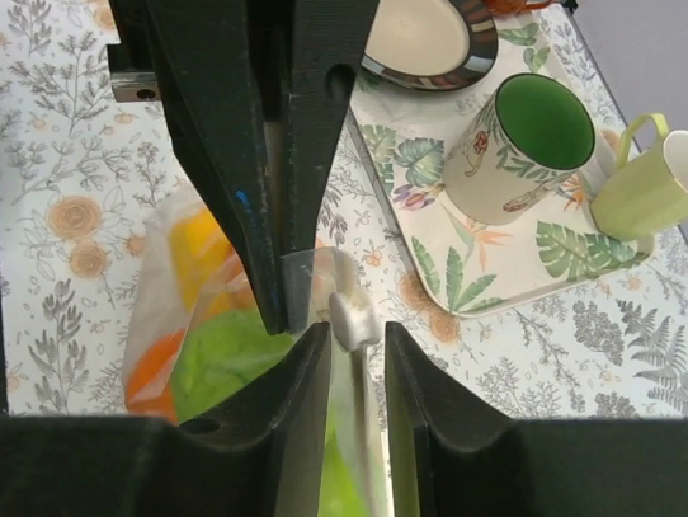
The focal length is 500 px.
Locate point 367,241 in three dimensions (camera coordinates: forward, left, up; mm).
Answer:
(474, -22, 15)

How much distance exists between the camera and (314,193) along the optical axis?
0.141 m

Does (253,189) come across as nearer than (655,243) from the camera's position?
Yes

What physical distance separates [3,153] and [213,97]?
0.397 metres

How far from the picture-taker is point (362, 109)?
0.529 meters

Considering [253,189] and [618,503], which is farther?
[253,189]

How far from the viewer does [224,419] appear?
0.077 metres

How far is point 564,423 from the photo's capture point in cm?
3.3

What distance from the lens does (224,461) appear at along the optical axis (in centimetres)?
4.4

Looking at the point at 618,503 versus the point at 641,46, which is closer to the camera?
the point at 618,503

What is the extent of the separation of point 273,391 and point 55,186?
0.410 m

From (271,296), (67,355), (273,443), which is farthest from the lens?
(67,355)

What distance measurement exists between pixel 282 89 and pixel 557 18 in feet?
2.349

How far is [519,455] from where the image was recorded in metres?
0.038

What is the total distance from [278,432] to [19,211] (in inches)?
16.69

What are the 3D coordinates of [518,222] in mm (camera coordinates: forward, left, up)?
(521, -185, 37)

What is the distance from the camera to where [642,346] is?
1.662 feet

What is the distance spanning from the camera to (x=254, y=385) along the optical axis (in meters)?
0.096

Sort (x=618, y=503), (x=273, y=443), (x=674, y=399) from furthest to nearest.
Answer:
(x=674, y=399), (x=273, y=443), (x=618, y=503)

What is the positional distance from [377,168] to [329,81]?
0.373 metres

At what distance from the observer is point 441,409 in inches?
3.20

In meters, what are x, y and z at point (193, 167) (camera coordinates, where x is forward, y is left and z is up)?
(0.170, 0.051, 0.031)

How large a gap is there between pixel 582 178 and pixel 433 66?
215 mm
